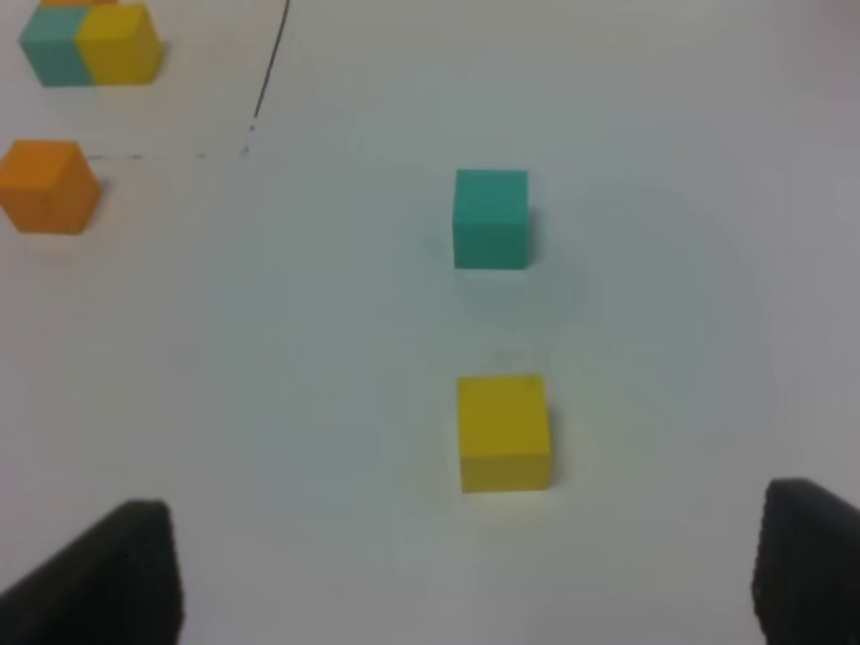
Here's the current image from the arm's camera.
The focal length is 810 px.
the orange cube at 49,186 fingertip range ... 41.4 cm
lateral correction for the yellow cube at 503,430 ... right by 3.0 cm
forward distance from the fingertips along the tool axis to the teal cube at 492,218 ... 32.2 cm
the teal cube at 492,218 left/right of gripper ... right
the yellow cube at 503,430 offset from fingertips along pointing direction ... 21.2 cm
